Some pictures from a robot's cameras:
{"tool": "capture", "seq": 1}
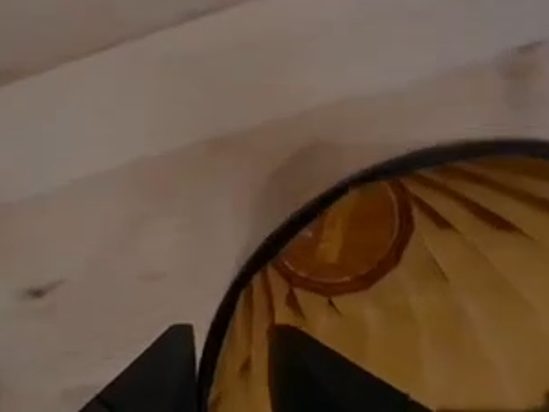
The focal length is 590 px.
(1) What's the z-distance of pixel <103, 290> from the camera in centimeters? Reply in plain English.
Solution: Somewhere near 25.9cm.
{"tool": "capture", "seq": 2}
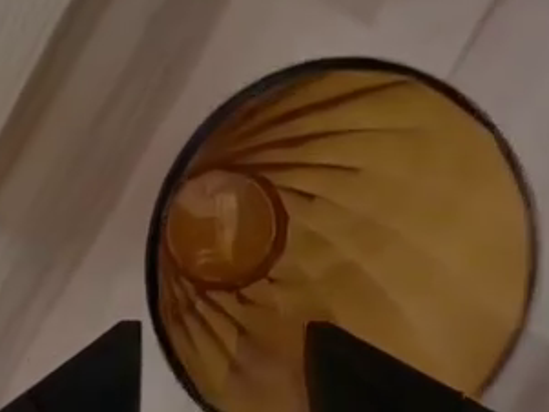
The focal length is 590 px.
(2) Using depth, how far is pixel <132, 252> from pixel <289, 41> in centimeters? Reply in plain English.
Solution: It comes to 12.4cm.
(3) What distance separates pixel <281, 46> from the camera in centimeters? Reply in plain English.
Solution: Around 28.9cm.
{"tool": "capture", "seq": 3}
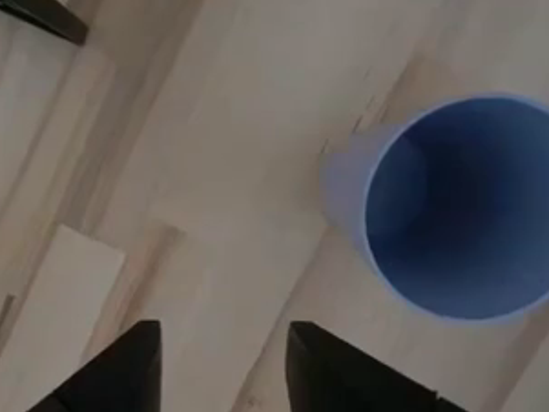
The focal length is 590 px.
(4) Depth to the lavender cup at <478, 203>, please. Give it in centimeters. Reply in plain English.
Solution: The depth is 28.1cm.
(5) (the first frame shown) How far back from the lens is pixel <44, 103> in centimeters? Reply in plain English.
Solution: Looks like 24.3cm.
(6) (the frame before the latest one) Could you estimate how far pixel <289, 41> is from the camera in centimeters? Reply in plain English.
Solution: Maybe 29.0cm.
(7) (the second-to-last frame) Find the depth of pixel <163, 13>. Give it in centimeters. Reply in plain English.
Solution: Estimated at 27.4cm.
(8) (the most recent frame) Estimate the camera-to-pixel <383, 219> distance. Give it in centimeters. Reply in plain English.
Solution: It's 33.5cm away.
